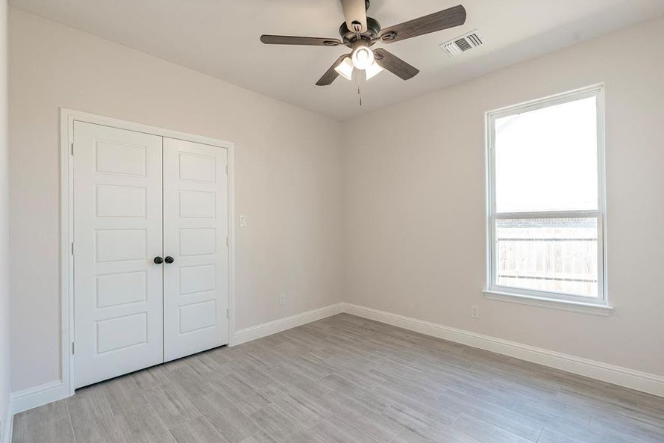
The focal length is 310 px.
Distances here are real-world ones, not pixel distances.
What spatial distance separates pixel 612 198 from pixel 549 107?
1.01 m

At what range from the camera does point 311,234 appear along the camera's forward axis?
14.3ft

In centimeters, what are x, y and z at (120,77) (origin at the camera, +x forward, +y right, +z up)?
(272, -186, 127)

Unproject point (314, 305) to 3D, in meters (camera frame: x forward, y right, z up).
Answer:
(4.34, -0.25, -1.18)

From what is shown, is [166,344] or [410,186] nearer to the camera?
[166,344]

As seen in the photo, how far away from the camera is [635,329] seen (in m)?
2.47

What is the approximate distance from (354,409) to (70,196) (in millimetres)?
2732

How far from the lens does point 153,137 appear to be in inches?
114

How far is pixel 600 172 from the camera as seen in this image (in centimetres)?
267

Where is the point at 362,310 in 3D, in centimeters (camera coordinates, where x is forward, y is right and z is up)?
(446, 44, -129)

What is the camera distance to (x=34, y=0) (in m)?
2.17

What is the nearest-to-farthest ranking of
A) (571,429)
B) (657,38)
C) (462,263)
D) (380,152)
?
(571,429)
(657,38)
(462,263)
(380,152)

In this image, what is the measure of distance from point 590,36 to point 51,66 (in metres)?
4.39

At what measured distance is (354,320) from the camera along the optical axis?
4.28 metres

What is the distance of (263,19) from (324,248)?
292 centimetres

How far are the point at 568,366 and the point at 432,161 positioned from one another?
7.89 feet

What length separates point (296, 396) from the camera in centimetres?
240

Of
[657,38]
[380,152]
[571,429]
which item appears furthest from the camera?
[380,152]

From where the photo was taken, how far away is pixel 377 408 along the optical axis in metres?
2.23

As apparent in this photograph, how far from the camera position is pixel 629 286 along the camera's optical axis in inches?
98.5

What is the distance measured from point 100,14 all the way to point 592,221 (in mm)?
4355

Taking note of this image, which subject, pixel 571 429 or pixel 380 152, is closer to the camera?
pixel 571 429
